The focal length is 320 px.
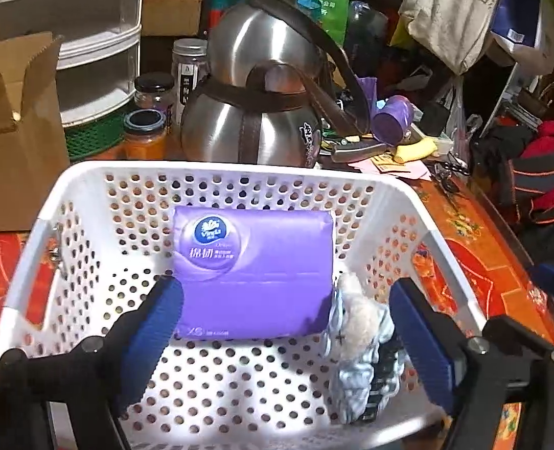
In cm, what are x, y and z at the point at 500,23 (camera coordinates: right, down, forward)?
(50.7, -44.3, 46.2)

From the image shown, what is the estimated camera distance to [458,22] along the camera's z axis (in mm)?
521

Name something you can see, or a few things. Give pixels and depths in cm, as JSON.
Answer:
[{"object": "basket", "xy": [212, 174], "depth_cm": 24.9}]

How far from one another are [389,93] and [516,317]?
31.61 inches

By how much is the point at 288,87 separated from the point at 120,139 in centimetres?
30.2

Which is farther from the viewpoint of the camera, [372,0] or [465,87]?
[372,0]

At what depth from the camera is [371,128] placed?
52.2cm

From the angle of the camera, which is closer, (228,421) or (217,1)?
(228,421)

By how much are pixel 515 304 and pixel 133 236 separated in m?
0.50

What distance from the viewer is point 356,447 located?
120 mm

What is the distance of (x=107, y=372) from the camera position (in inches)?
2.65

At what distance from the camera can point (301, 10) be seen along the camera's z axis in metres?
0.24

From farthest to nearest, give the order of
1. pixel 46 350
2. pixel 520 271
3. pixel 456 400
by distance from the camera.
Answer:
pixel 520 271
pixel 46 350
pixel 456 400

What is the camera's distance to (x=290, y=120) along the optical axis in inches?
11.82

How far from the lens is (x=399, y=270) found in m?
0.28

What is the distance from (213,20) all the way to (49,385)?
93.6 cm

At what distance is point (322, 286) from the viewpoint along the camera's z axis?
23.1 centimetres

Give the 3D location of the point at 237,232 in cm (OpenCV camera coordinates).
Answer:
(-2.7, 0.5, 21.8)
